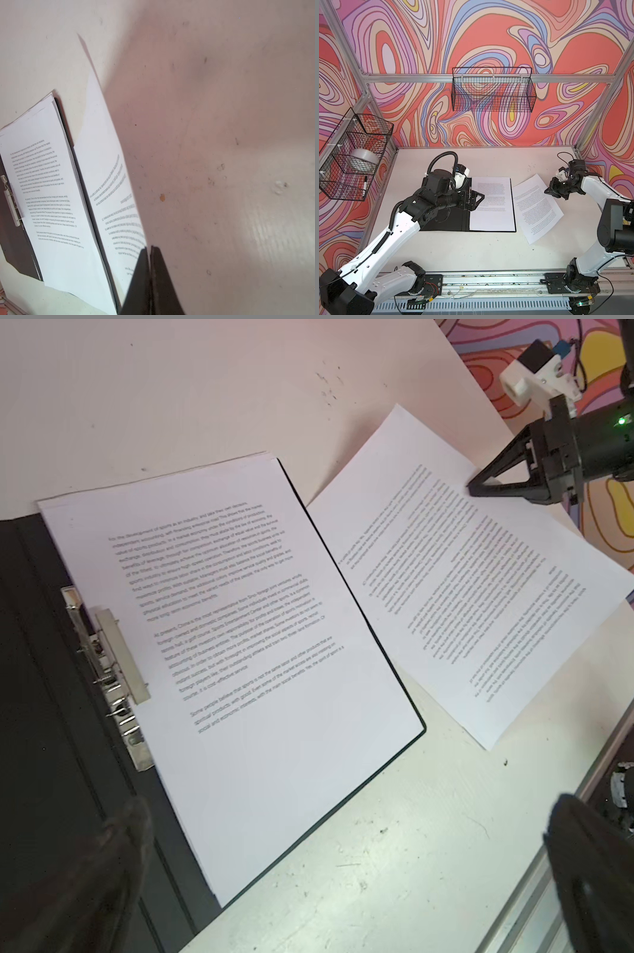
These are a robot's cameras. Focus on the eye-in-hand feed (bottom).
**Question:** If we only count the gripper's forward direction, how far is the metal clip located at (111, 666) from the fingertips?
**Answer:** Roughly 7.0 inches ahead of the tips.

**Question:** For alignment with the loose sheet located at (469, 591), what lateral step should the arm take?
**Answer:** Estimate: 5.4 inches right.

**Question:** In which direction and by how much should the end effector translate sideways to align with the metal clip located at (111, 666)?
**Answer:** 6.6 inches left, more or less.

